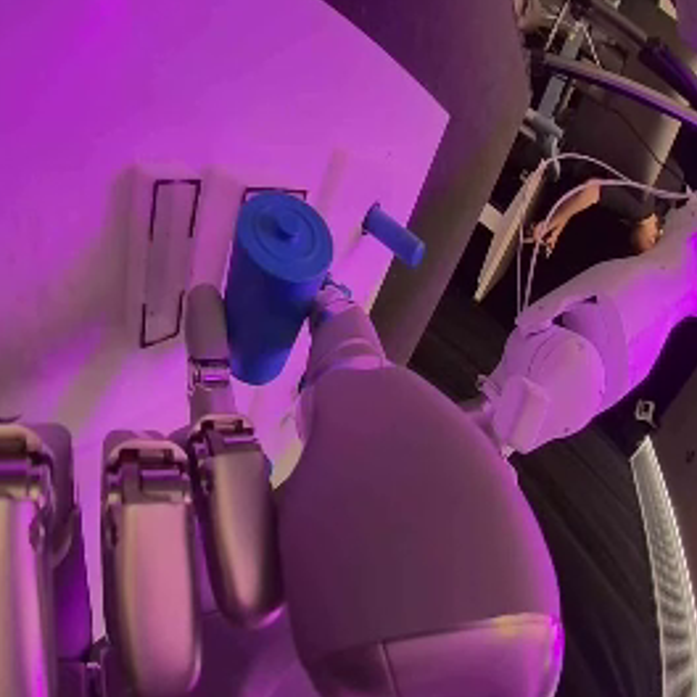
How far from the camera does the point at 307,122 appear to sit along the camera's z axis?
0.16 meters

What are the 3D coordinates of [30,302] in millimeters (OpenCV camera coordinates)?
(-100, -15, 85)

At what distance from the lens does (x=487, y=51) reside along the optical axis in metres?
0.31

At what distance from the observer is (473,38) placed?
271 millimetres

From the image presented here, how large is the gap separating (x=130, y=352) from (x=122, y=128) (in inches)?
3.02

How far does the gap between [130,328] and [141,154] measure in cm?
5.6

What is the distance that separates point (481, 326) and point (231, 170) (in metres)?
2.27

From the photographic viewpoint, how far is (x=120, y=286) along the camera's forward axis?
0.378 ft

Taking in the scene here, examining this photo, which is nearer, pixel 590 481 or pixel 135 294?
pixel 135 294

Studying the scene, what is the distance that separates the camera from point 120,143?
0.09 meters

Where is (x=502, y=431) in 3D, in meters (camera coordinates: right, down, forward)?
(0.151, 0.061, 0.330)

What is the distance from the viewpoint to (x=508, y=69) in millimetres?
389

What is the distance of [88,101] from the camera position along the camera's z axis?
0.08 meters

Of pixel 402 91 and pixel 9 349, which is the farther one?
pixel 402 91

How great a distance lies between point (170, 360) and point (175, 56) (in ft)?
0.36

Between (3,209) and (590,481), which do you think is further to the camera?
(590,481)

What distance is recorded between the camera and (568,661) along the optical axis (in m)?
0.86

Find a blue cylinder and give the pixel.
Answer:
(281, 278)
